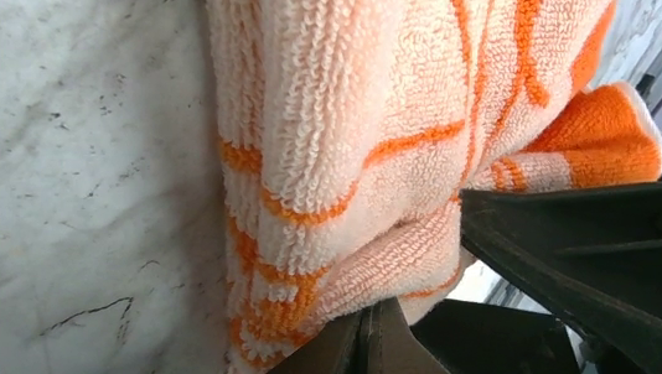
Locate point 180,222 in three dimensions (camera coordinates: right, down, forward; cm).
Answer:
(-2.7, 0.7, 10.0)

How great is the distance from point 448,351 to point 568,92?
9.7 cm

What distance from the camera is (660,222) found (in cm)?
16.2

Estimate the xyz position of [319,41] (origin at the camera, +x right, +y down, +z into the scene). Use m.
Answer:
(-0.001, -0.021, 0.079)

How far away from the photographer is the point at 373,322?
0.375ft

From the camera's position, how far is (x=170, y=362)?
0.374 ft

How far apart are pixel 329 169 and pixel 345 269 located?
34 mm

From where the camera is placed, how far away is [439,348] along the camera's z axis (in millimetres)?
187

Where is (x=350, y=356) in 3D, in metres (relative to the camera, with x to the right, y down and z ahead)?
(0.004, 0.030, 0.095)

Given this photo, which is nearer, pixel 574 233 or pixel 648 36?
pixel 574 233

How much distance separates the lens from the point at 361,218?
11.3 centimetres

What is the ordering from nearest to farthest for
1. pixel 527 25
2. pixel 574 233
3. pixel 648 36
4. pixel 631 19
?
pixel 527 25
pixel 574 233
pixel 631 19
pixel 648 36

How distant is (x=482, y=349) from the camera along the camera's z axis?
18.9 centimetres

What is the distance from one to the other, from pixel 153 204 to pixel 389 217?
0.055 m

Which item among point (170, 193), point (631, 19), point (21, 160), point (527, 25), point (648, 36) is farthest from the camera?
point (648, 36)

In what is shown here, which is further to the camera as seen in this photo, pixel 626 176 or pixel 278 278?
pixel 626 176

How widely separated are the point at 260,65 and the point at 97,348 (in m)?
0.057

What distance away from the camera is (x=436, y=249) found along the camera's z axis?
13.5 cm

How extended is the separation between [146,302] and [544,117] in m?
0.114

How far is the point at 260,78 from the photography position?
87 mm

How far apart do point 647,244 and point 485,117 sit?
0.215 feet

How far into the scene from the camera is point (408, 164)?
0.120 metres

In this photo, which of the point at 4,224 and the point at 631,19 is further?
the point at 631,19
